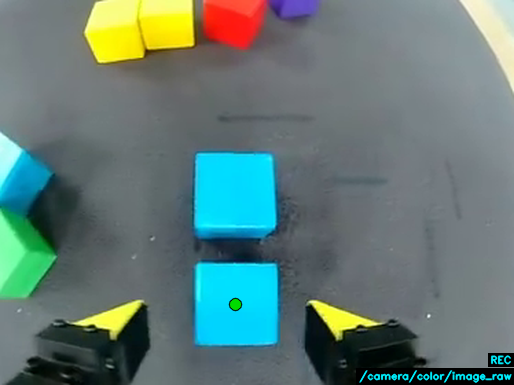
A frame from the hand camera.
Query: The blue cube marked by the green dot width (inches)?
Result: 1.2
